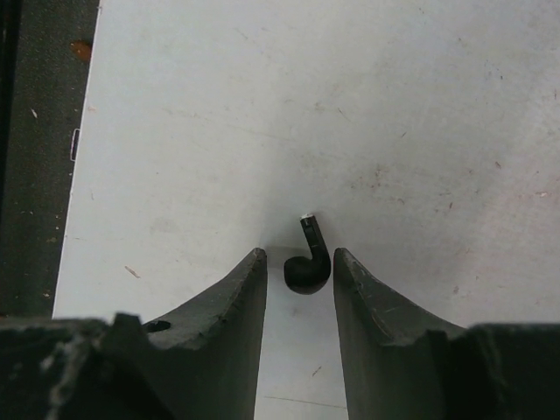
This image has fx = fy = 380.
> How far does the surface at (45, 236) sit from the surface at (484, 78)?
Somewhere around 184 millimeters.
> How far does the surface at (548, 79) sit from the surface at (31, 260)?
Somewhere around 222 millimeters.
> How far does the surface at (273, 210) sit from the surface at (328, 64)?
Somewhere around 57 millimeters.
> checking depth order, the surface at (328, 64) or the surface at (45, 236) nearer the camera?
the surface at (328, 64)
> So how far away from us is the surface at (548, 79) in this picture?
Roughly 145 millimeters from the viewpoint.
